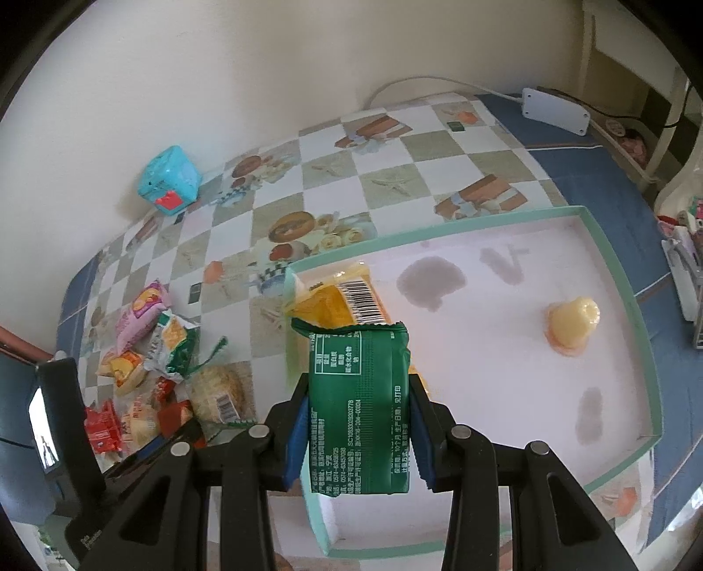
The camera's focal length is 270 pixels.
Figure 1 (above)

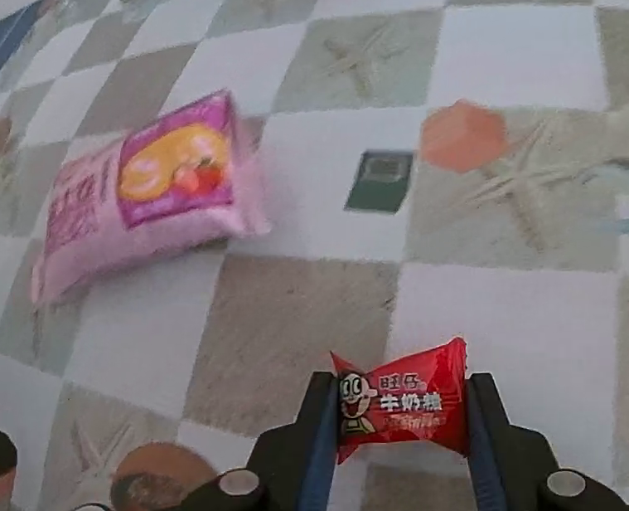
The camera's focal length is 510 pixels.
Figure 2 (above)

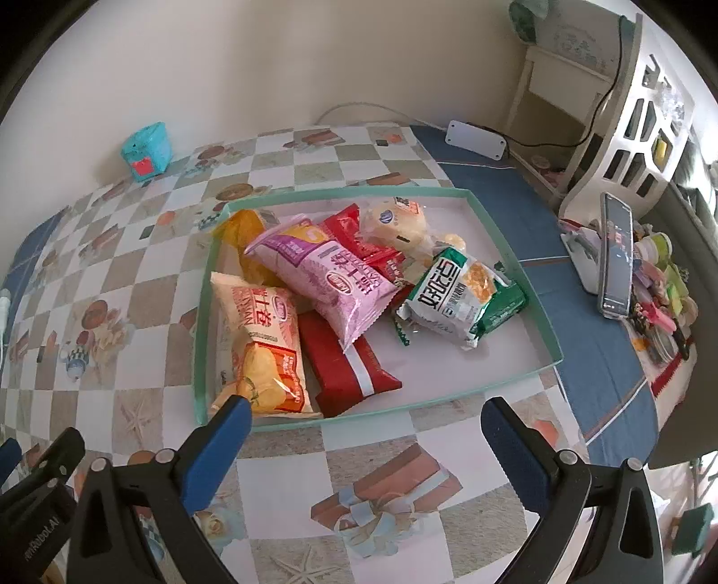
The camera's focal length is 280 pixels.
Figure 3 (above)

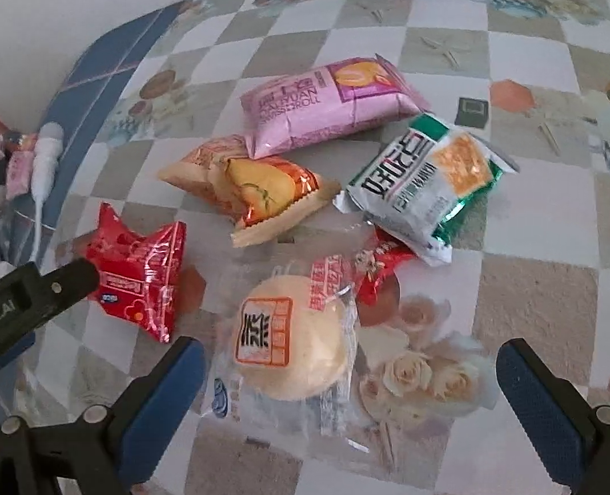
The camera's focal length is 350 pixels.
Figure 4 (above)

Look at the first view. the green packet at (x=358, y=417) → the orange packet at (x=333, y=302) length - 9.0 cm.
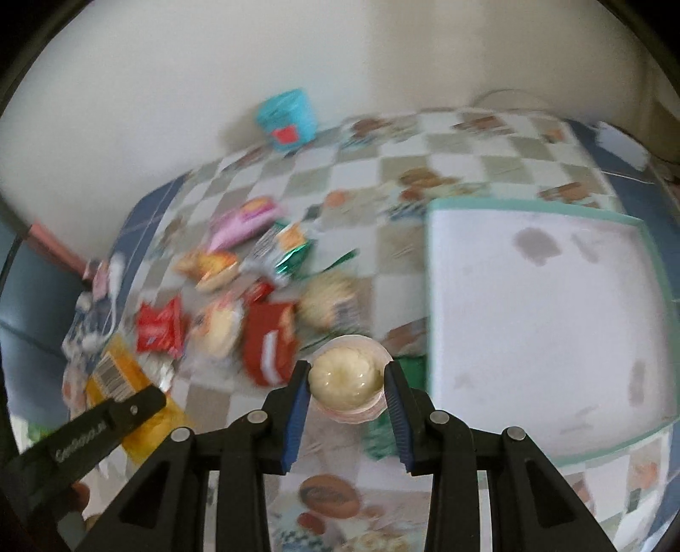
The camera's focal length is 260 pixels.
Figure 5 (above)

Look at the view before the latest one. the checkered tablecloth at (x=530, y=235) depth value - 15.3 cm.
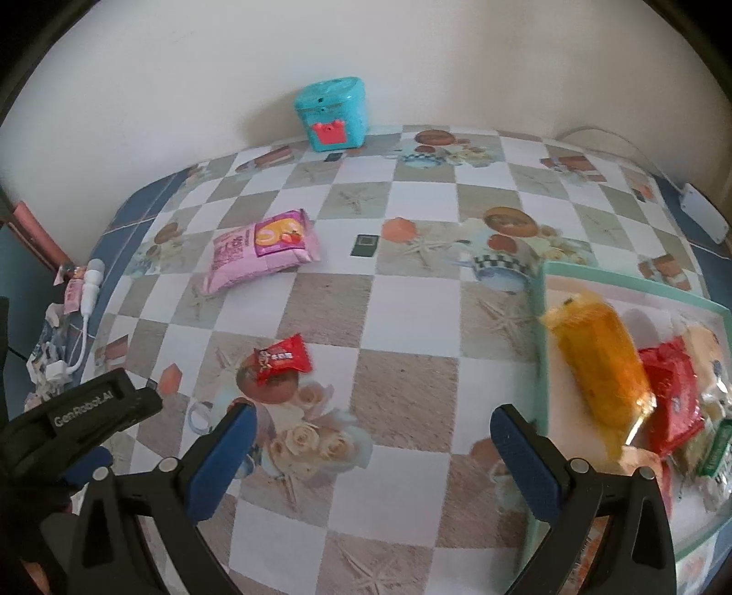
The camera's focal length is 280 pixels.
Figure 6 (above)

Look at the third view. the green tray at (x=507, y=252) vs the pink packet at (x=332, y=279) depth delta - 8.9 cm.
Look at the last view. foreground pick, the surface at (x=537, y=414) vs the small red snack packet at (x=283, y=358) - The surface at (x=537, y=414).
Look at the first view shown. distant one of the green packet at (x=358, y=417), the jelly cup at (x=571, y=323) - The jelly cup.
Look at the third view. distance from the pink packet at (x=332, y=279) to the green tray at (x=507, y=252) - 19.7 cm.
